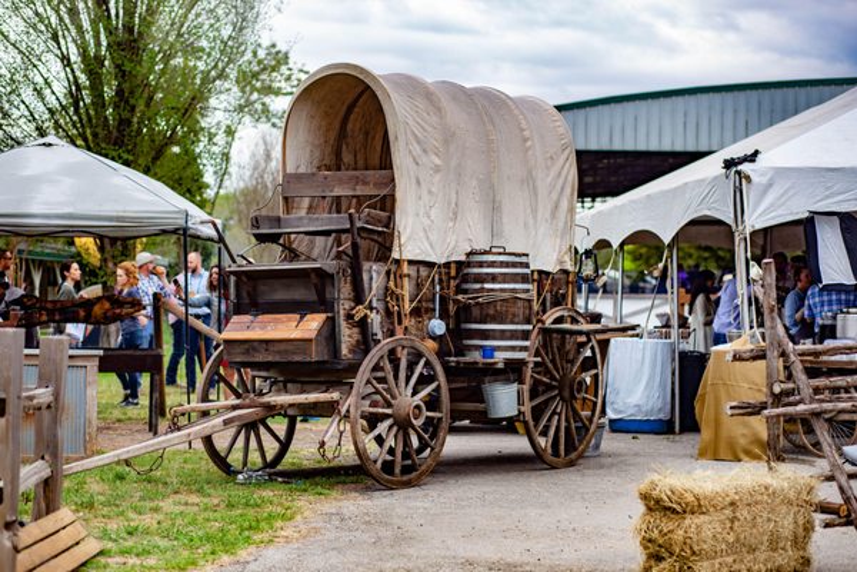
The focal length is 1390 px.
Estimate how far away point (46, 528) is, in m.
7.434
